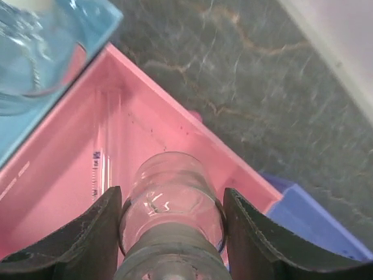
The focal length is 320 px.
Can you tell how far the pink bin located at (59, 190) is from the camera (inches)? Around 9.7 in.
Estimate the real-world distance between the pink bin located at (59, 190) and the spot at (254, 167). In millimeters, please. 170 mm or so.
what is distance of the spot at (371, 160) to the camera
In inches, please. The depth is 12.8 in.
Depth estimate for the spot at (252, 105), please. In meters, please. About 0.289 m from the camera.
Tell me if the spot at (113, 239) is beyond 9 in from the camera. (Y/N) N
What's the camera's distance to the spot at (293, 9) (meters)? The depth is 0.293 m.
